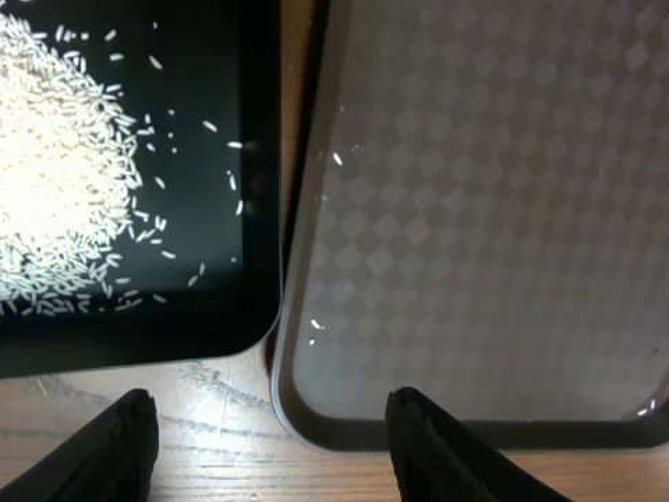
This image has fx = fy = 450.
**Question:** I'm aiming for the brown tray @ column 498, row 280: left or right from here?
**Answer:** Right

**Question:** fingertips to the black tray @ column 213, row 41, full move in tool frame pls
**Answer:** Left by 0.9 in; up by 2.7 in; forward by 5.8 in

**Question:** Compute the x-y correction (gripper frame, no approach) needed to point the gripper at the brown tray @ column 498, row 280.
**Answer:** Right by 5.1 in; down by 2.2 in

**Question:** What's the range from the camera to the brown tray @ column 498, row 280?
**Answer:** About 10.1 in

